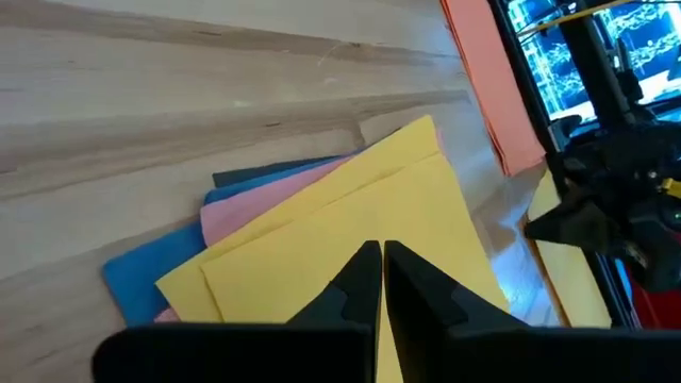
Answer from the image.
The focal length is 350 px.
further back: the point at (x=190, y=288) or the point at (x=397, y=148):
the point at (x=397, y=148)
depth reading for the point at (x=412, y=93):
329 millimeters
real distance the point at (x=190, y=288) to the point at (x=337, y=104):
154 millimeters
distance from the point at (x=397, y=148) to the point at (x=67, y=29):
208 millimeters
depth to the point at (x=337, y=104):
237 millimeters
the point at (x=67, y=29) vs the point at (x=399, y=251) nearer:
the point at (x=399, y=251)
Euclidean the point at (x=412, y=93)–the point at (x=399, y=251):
268 millimeters
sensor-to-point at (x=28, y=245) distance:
102 millimeters
